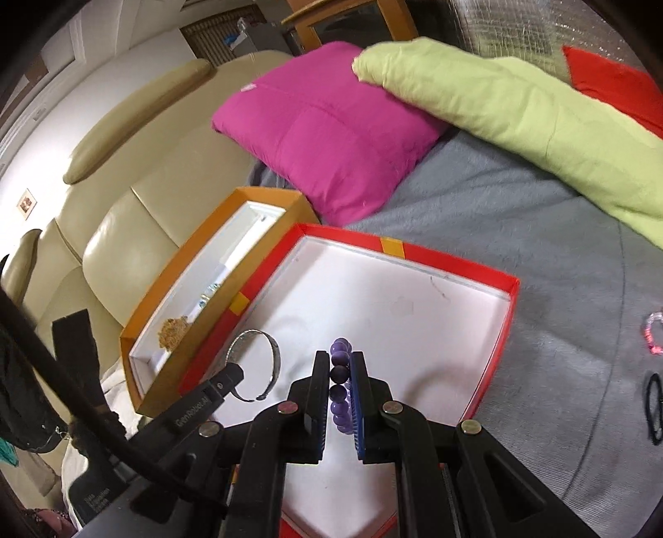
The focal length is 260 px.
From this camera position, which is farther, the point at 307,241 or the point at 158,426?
the point at 307,241

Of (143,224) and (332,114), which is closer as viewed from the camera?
(332,114)

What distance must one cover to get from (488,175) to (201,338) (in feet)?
1.376

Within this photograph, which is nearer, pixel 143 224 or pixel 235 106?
pixel 235 106

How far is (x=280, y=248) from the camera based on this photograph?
0.309 m

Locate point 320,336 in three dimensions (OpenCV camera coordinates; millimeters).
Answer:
(-15, 42, 237)

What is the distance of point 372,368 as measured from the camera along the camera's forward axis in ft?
0.651

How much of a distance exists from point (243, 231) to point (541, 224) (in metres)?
0.429

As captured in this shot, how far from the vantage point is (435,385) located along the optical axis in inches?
6.71

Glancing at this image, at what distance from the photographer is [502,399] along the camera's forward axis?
5.72 inches

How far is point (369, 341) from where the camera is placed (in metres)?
0.214

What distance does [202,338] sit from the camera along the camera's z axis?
0.874 ft

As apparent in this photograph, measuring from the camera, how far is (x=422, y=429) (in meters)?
0.061

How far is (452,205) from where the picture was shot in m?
0.269

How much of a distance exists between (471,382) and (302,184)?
1.001 ft

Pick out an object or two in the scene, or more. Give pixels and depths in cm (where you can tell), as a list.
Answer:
- bangle [274, 364]
- purple bead bracelet [341, 373]
- pink bracelet [653, 335]
- magenta cushion [332, 128]: 29.8 cm
- black band [655, 406]

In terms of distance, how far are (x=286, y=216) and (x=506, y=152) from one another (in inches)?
12.95

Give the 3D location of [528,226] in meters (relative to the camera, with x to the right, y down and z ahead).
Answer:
(0.211, -0.071, 0.213)
